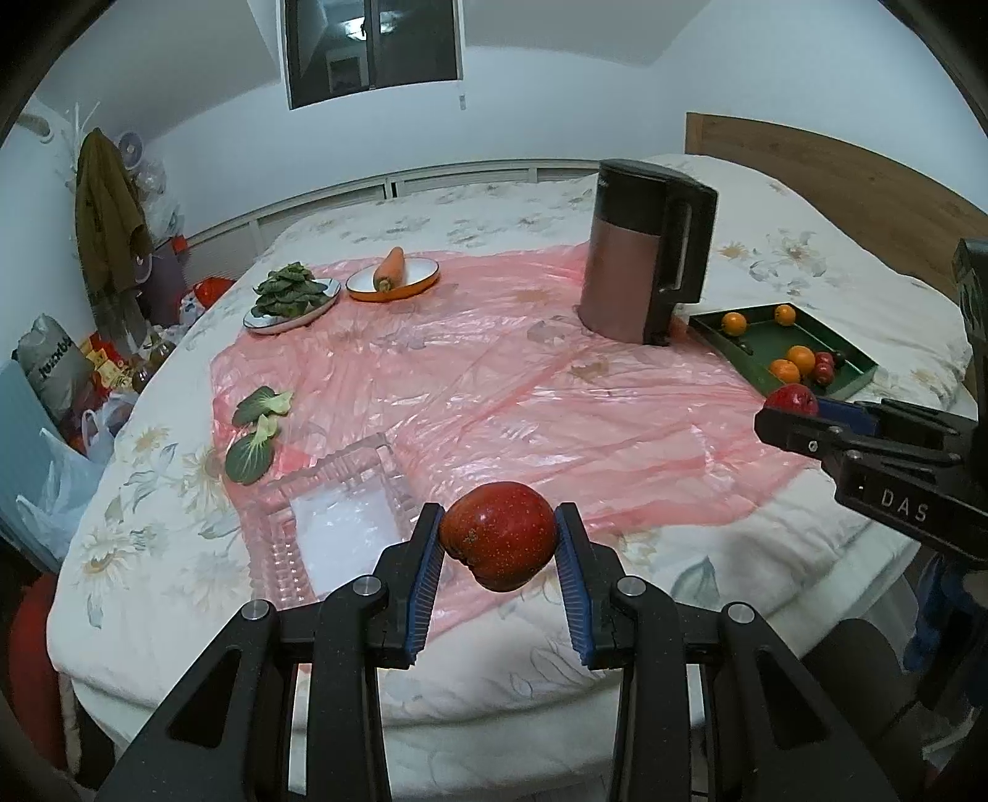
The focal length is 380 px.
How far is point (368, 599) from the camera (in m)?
0.068
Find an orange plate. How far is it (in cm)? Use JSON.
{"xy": [420, 274], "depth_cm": 64.8}
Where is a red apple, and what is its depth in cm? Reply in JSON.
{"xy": [497, 533], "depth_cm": 9.8}
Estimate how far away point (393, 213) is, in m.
1.134
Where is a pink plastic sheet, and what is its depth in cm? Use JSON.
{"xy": [494, 395], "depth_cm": 37.9}
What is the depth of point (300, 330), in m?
0.522
